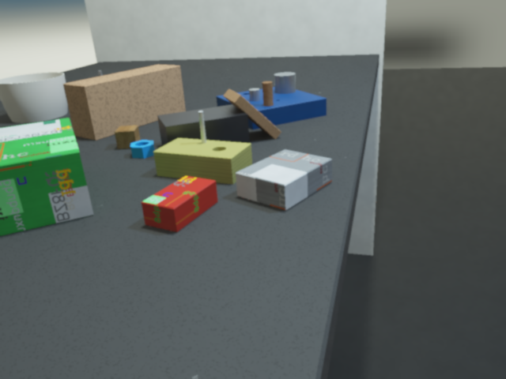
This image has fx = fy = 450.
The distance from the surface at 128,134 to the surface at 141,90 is 120 mm.
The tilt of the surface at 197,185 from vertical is 89 deg.
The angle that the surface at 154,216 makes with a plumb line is 0 deg.
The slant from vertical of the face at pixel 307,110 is 0 deg.
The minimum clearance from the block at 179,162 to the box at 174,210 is 37 mm.
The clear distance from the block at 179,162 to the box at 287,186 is 22 mm.
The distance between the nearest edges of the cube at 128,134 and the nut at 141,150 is 16 mm.
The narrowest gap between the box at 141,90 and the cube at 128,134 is 46 mm.
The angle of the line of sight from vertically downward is 67 deg.
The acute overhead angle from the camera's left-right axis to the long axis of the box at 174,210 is 62 deg.
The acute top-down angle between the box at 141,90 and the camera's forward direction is 38 deg.
